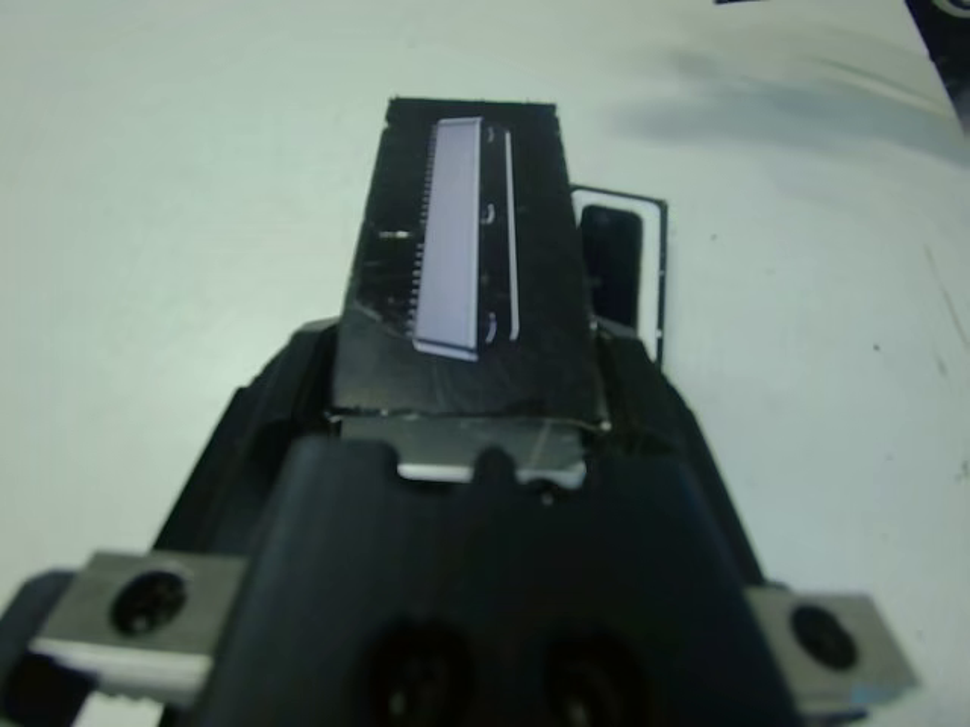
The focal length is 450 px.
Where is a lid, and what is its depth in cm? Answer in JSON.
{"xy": [463, 271], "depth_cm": 9.7}
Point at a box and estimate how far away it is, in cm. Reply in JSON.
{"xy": [655, 271], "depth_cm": 18.9}
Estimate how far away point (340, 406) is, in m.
0.081
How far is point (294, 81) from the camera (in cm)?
28.1
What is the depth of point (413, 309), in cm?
9.2
